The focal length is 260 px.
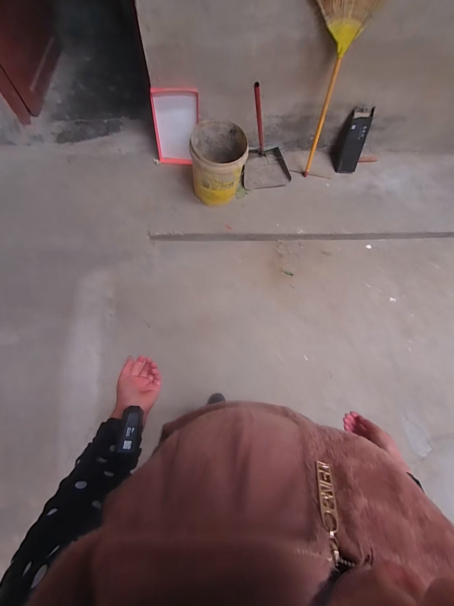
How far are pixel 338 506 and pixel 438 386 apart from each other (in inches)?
69.47

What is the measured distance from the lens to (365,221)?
1.74 metres

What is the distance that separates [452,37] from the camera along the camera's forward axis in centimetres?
117.9

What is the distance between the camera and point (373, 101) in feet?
4.80

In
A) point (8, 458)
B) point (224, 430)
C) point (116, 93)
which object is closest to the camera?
point (224, 430)

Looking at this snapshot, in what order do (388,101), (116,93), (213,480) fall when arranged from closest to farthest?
(213,480), (388,101), (116,93)

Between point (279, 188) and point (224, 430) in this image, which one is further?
point (279, 188)

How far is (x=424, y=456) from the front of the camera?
1.35 metres

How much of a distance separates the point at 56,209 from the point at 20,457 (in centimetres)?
132.4

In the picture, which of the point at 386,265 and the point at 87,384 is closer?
the point at 87,384

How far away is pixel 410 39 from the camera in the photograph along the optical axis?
3.892 feet

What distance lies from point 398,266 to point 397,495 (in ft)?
6.31

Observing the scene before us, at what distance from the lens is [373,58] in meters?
1.24

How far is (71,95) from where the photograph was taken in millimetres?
1701

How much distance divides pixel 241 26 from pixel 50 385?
1908 mm

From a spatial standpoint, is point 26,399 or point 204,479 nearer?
point 204,479

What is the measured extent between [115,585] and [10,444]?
5.274 feet

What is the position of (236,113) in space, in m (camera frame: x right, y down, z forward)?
(0.055, -1.045, 1.426)

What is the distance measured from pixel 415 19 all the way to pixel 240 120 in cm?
82.8

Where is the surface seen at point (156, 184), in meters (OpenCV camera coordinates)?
(-0.432, -0.727, 1.587)

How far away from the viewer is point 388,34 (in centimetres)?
114.6

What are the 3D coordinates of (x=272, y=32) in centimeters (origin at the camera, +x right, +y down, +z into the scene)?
(19.6, -117.2, 111.8)

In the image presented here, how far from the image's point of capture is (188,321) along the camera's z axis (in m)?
1.54
